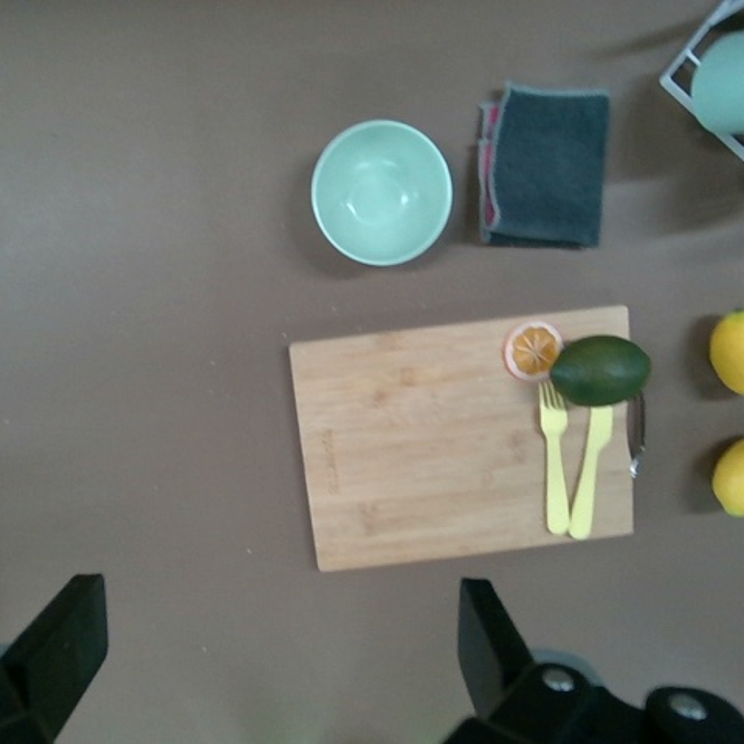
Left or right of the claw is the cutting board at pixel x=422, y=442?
Right
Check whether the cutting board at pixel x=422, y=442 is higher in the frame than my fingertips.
Yes
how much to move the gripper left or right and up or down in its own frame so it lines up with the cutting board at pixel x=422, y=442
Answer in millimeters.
Right: 108 millimetres / down: 57 millimetres
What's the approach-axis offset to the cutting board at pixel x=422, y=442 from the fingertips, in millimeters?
428 millimetres
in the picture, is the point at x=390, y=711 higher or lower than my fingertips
Lower
